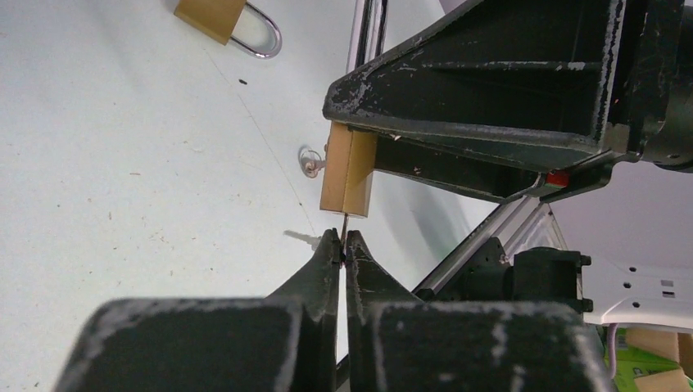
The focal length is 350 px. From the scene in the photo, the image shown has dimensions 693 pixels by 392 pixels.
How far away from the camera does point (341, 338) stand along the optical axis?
0.272 ft

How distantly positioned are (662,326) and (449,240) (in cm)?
23.2

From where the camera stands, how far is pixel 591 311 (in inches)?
13.46

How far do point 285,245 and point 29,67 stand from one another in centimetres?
23.8

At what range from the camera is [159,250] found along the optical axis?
27.9 centimetres

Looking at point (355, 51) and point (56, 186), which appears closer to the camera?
point (355, 51)

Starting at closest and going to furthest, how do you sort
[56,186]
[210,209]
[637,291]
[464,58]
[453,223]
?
[464,58], [56,186], [210,209], [637,291], [453,223]

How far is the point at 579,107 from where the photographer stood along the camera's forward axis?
3.78 inches

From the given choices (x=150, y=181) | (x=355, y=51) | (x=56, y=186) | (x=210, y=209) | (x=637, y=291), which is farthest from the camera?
(x=637, y=291)

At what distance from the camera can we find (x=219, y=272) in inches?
11.91

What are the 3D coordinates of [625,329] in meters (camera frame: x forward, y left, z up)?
(0.662, -0.533, -0.255)

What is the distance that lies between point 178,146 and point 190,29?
116 mm

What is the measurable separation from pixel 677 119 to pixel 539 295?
304mm

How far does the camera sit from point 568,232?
2.212 feet

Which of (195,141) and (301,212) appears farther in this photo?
(301,212)

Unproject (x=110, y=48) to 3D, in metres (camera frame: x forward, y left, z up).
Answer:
(0.287, 0.193, 0.121)

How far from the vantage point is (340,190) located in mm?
122

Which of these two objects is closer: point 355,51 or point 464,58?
point 464,58

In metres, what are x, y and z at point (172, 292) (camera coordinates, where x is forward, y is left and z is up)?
(0.278, 0.138, -0.077)

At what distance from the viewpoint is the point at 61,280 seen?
9.48 inches

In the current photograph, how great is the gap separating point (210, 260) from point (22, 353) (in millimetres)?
126

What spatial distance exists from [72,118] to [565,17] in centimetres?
31.4

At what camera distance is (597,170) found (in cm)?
11.5
